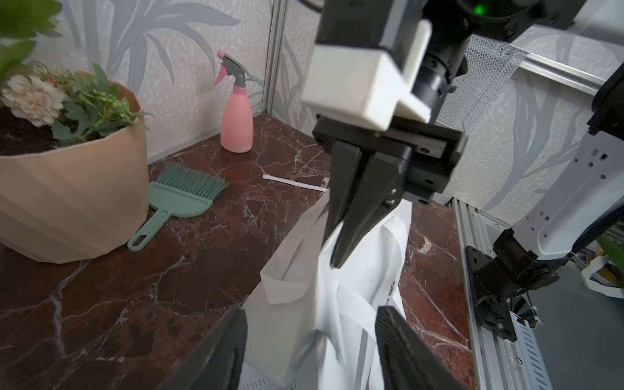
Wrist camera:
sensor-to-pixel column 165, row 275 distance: 325 mm
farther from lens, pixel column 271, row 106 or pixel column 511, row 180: Pixel column 271, row 106
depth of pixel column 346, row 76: 76 mm
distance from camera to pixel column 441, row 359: 348 mm
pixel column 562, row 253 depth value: 359 mm
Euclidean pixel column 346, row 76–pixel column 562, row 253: 509 mm
